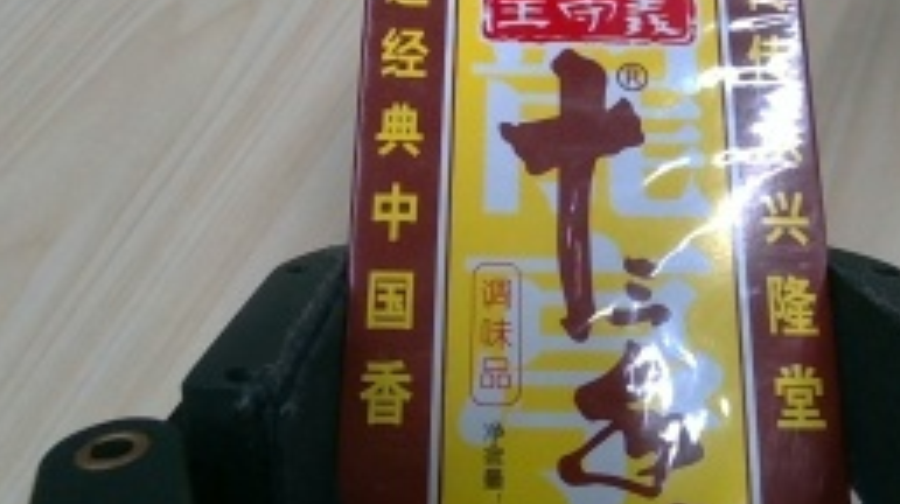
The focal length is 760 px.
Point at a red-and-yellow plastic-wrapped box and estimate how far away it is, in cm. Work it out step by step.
Pixel: (590, 404)
Edge pixels: (355, 203), (821, 203)
Size in the image = 821 - 355 = 466 px
Actual size: about 5.2 cm
Distance = focal length * actual size / size in the image = 760 * 5.2 / 466 = 8.5 cm
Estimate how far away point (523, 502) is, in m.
0.076
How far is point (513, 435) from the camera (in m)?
0.078
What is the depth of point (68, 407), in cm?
16.0
